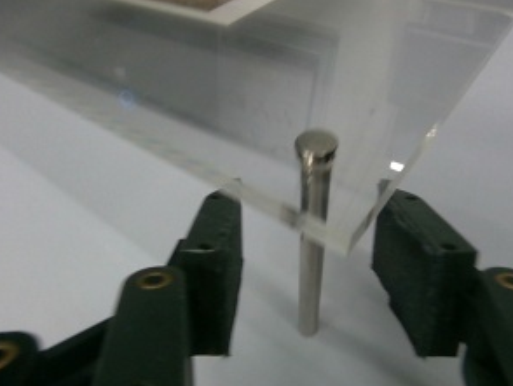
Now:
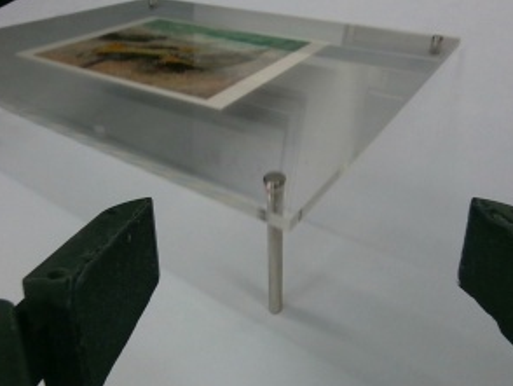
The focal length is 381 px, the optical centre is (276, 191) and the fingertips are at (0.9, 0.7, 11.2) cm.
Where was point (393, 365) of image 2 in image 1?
out of view
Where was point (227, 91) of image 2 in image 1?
[239, 1]
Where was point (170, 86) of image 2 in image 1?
out of view
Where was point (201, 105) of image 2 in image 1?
[201, 20]
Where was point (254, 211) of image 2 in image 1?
[276, 208]
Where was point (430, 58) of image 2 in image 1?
out of view
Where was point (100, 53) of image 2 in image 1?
out of view
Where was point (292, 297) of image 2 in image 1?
[330, 317]
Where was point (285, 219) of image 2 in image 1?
[330, 230]
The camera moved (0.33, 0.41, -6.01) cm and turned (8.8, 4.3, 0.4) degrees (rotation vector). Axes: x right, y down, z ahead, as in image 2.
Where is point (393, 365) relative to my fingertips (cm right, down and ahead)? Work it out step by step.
Match in image 1: out of view, so can't triangulate
Depth ≈ 14.7 cm
Right of the camera = (x - centre x) × depth / focal length = (393 - 276) × 14.7 / 381 = 4.5 cm
Down from the camera = (y - centre y) × depth / focal length = (365 - 191) × 14.7 / 381 = 6.7 cm
From the fingertips = (right, down, depth) - fingertips = (4.5, 6.7, 14.7) - (0.9, 0.7, 11.2) = (3.6, 6.0, 3.5) cm
If I closed now, would that point be between the fingertips? no
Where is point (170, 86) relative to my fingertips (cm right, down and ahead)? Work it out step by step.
Match in image 1: out of view, so can't triangulate
Depth ≈ 21.4 cm
Right of the camera = (x - centre x) × depth / focal length = (170 - 276) × 21.4 / 381 = -6.0 cm
Down from the camera = (y - centre y) × depth / focal length = (86 - 191) × 21.4 / 381 = -5.9 cm
From the fingertips = (right, down, depth) - fingertips = (-6.0, -5.9, 21.4) - (0.9, 0.7, 11.2) = (-6.9, -6.6, 10.2) cm
If I closed now, would that point be between the fingertips? no
